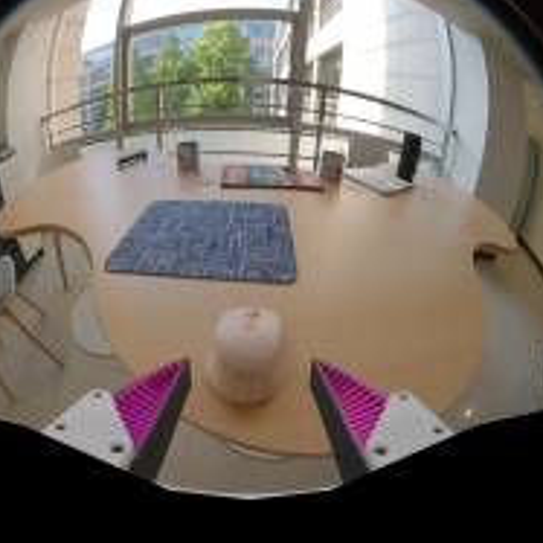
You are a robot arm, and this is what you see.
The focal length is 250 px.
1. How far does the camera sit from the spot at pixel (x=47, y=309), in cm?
around 109.2cm
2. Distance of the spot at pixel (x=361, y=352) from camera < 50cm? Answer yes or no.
yes
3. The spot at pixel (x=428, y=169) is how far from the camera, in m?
around 2.090m
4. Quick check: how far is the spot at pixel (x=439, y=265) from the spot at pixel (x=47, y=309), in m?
around 1.856m
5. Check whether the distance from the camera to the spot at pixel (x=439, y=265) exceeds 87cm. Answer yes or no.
no
